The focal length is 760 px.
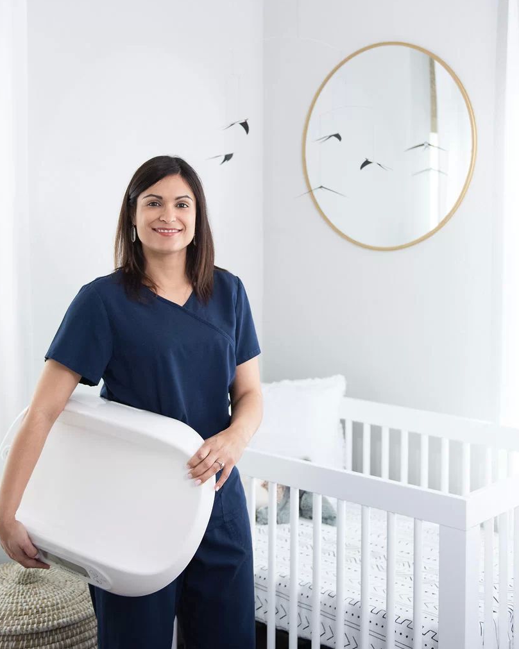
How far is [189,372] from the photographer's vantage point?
4.67 feet

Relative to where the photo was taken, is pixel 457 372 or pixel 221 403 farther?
pixel 457 372

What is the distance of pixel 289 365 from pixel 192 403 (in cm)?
142

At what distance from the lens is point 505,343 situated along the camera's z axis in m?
2.13

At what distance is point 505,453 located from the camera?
2.18 m

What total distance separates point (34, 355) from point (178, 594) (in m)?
0.94

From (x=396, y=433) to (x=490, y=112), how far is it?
105cm

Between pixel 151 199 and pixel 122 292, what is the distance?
0.18 metres

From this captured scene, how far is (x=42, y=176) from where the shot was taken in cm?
215

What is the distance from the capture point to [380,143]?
251cm

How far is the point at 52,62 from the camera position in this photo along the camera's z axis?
2.16m

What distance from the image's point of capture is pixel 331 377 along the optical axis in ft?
8.16

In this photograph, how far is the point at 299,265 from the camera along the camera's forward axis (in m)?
2.78

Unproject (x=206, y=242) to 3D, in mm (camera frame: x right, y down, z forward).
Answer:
(-104, -161, 1503)

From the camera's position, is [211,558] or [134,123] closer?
[211,558]

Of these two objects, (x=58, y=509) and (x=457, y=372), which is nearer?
(x=58, y=509)

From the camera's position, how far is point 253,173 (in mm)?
2836

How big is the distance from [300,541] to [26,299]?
999mm

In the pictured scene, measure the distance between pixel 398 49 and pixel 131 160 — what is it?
3.01ft

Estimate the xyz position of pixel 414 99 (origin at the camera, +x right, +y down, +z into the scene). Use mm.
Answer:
(488, -708, 2413)

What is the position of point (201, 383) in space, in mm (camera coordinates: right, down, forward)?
(-110, 112, 1442)
